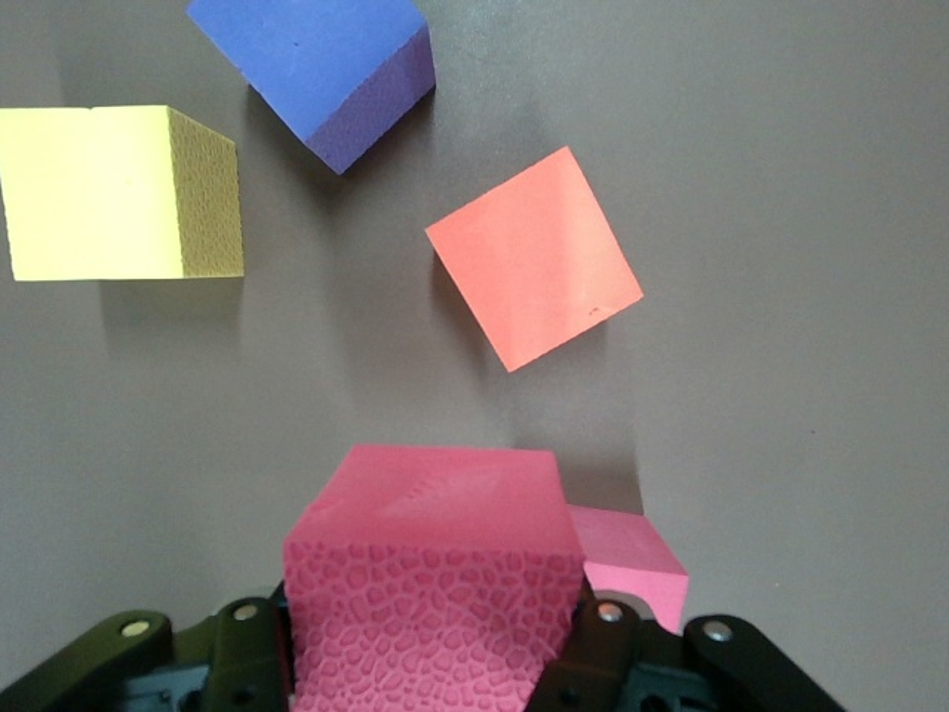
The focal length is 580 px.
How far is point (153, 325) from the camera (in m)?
0.271
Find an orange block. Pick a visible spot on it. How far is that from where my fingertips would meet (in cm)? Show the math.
Where the fingertips would meet: at (443, 579), depth ≈ 16.4 cm
Orange block: at (531, 255), depth ≈ 21.1 cm
Forward = object depth - fingertip depth = 21.1 - 16.4 = 4.7 cm
Right of the fingertips ≈ 2.9 cm
Down from the fingertips ≈ -10.1 cm
Total distance = √(forward² + right² + down²) = √(4.7² + 2.9² + (-10.1)²) = 11.5 cm
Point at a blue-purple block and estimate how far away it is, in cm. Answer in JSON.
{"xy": [341, 67], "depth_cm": 20.0}
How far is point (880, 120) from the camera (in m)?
0.263
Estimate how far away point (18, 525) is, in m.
0.285
